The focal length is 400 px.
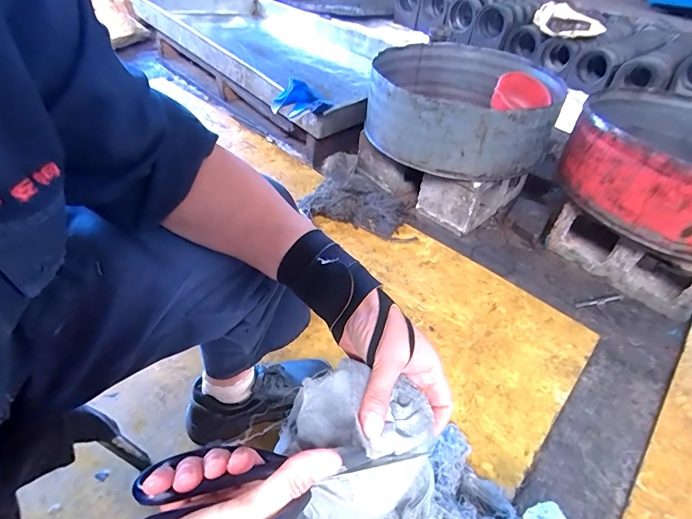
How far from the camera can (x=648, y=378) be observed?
33.50 inches

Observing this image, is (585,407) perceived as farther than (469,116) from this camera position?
No

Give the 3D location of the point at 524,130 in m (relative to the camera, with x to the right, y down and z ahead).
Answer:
(0.446, -0.323, 0.984)

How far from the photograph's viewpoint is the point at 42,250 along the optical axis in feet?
0.880

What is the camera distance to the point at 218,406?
0.673m

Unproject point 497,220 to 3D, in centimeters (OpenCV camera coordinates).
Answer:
(46.6, -11.9, 121.3)

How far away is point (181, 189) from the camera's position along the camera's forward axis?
0.353 meters

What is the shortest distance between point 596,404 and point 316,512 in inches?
27.42

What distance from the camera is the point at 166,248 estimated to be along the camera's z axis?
0.395m

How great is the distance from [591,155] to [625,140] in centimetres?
8.3

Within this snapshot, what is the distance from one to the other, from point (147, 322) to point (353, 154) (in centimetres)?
108.2

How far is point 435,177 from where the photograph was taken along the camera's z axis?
1142mm

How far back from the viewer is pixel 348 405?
36.4 centimetres

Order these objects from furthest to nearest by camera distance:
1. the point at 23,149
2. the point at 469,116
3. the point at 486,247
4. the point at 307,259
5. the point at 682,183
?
the point at 486,247, the point at 469,116, the point at 682,183, the point at 307,259, the point at 23,149

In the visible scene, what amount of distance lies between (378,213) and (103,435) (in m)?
0.851

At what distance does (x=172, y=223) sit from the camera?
38.0cm

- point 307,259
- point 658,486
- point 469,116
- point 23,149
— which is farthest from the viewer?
point 469,116

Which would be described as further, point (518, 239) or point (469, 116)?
point (518, 239)

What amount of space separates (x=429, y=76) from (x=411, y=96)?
527 millimetres

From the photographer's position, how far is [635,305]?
3.253 feet

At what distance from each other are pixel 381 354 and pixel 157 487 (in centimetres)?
16.6

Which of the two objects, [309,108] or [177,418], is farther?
[309,108]

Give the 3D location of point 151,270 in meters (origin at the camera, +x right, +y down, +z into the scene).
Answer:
(-0.187, 0.010, 0.397)
